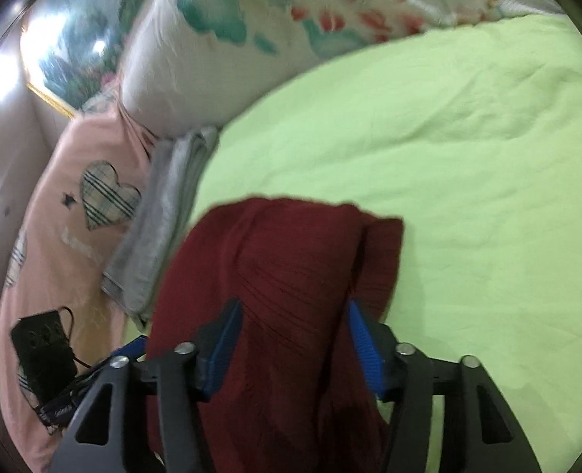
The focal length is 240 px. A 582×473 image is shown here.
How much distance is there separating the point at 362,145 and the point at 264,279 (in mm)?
165

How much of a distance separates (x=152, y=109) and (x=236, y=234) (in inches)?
21.57

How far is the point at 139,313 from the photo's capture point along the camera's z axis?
395 mm

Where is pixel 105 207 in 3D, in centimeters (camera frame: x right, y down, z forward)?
(-50.9, -8.4, 49.9)

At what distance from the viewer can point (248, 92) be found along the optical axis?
40.3cm

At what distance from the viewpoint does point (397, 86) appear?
0.208m

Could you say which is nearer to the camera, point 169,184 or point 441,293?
point 441,293

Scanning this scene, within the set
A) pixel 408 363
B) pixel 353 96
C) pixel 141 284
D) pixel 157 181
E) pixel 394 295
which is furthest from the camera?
pixel 157 181

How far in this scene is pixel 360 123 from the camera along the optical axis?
228mm

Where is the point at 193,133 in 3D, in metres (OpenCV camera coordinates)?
(-0.222, -0.237, 0.471)

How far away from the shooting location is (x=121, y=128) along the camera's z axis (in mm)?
517

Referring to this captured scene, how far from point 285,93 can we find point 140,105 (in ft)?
1.414

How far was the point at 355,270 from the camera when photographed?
0.156 m

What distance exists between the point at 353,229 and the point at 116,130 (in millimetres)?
731

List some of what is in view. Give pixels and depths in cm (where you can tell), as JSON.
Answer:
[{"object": "pink heart-print cover", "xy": [67, 220]}, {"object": "sweater", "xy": [289, 265], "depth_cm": 15.0}]

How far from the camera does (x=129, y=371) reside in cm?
5.7

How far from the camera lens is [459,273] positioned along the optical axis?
0.125 meters

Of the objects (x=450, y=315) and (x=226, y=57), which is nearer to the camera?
(x=450, y=315)
